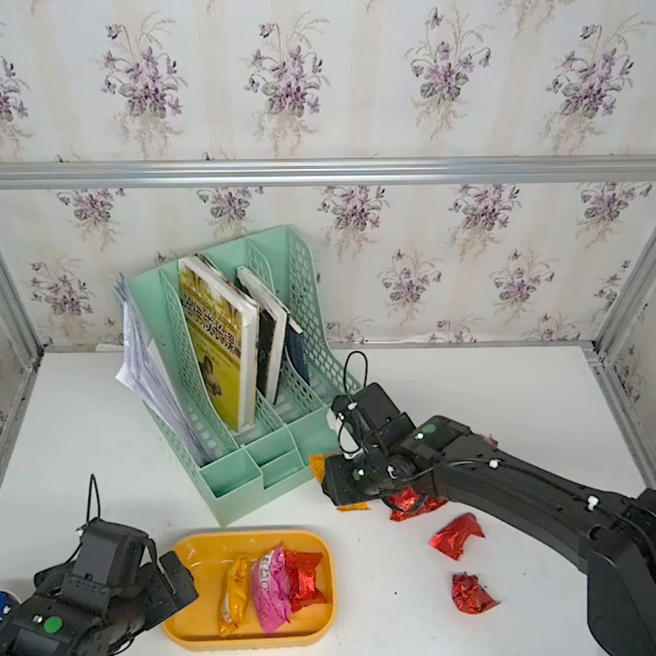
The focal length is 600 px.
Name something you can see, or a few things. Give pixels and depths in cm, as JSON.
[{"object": "yellow cover book", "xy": [224, 322], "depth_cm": 94.6}, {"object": "black white book", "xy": [271, 315], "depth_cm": 98.3}, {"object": "white paper stack", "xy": [139, 369], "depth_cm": 79.6}, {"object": "dark blue book", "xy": [297, 354], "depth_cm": 105.8}]
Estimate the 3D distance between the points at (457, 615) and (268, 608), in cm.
27.6
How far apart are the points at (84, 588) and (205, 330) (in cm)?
51.9
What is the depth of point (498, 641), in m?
0.857
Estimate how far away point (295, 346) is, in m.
1.041
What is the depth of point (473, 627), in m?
0.864
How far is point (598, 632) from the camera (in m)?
0.516
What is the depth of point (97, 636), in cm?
55.1
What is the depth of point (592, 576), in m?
0.483
